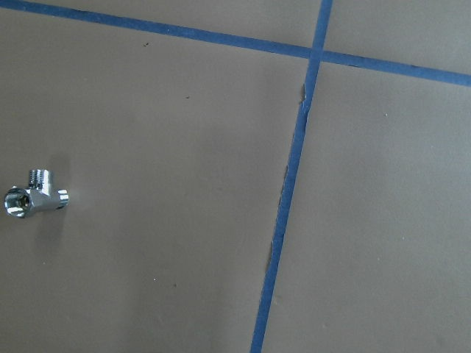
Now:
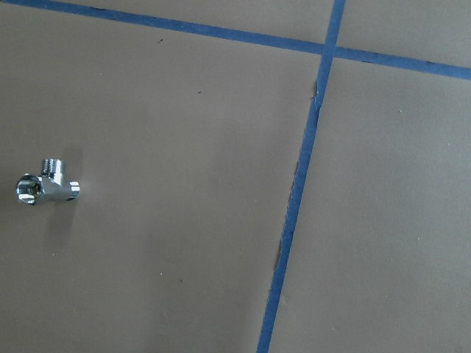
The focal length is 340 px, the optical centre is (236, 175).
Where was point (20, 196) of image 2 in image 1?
[8, 210]
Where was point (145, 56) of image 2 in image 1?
[131, 60]
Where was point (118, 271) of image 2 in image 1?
[111, 277]
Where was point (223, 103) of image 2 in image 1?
[212, 108]
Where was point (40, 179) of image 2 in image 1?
[28, 191]
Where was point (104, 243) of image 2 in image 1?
[96, 251]
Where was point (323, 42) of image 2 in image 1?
[310, 46]
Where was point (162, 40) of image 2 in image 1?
[148, 43]
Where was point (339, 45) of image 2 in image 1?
[326, 49]
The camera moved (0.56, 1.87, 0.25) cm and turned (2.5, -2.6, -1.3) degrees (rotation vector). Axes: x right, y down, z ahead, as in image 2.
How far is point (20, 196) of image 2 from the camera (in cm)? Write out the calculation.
Same point in image 1: (8, 210)
Lens distortion: small
With the camera's turn undone = (8, 210) rotated by (-2.5, 2.6, 1.3) degrees = (28, 219)
Shift in y = 219 - 196 = 23 px
Pixels from centre = 219 - 175 = 44 px
Depth = (focal length × move down - pixels from centre × move ahead) / shift = (340 × 1.87 - 44 × 0.25) / 23 = (635.8 - 11) / 23 = 624.8 / 23 = 27.2 cm
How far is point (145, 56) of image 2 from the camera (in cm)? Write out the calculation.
Same point in image 1: (131, 60)
Lens distortion: small
With the camera's turn undone = (131, 60) rotated by (-2.5, 2.6, 1.3) degrees = (151, 76)
Shift in y = 76 - 56 = 20 px
Pixels from centre = 76 - 175 = -99 px
Depth = (focal length × move down - pixels from centre × move ahead) / shift = (340 × 1.87 - (-99) × 0.25) / 20 = (635.8 - (-24.75)) / 20 = 660.55 / 20 = 33.0 cm
